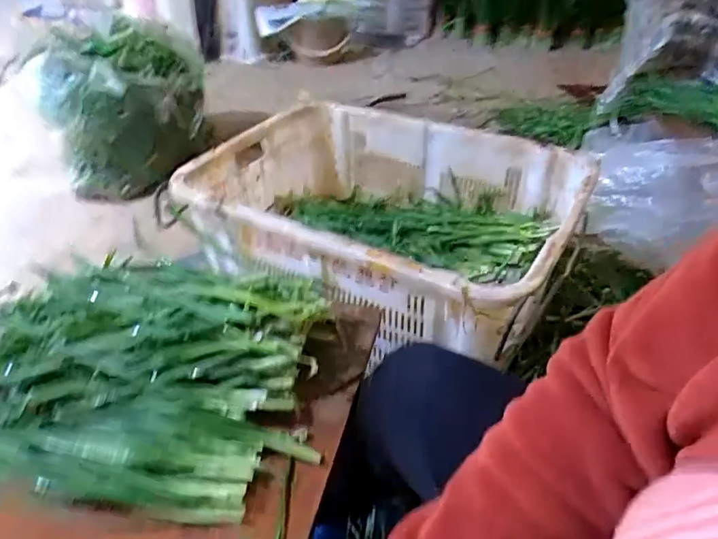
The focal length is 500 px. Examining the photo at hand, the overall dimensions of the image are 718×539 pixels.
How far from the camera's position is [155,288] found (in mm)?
567

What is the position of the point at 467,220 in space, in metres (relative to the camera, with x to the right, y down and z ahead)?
(0.216, -0.098, 1.003)

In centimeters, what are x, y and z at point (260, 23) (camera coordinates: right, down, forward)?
(-42.8, -106.4, 217.5)

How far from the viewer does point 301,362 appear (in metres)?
0.522

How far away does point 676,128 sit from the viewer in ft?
4.360

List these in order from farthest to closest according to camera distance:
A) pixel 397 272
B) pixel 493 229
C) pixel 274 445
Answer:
pixel 493 229
pixel 397 272
pixel 274 445

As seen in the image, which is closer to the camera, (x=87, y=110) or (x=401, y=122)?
(x=401, y=122)

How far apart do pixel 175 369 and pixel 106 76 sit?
112.7 centimetres

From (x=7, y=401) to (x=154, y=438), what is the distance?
0.182 meters

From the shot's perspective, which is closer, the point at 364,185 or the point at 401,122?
the point at 401,122

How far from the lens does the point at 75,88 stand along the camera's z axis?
4.329 ft

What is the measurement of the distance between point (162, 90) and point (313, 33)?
3.259 ft

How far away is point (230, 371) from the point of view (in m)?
0.523

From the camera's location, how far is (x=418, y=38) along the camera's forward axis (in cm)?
250.8

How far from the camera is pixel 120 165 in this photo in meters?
1.527

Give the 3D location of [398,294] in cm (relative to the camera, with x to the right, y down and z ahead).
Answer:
(6.1, 3.8, 76.8)

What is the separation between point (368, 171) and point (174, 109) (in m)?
0.681

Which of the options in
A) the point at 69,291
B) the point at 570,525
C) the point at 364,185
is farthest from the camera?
the point at 364,185

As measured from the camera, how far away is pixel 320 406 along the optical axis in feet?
1.771

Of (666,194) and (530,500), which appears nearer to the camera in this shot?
(530,500)

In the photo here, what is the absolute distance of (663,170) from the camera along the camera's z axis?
1111 mm

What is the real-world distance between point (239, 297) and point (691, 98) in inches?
53.33

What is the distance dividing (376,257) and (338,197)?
0.622 meters
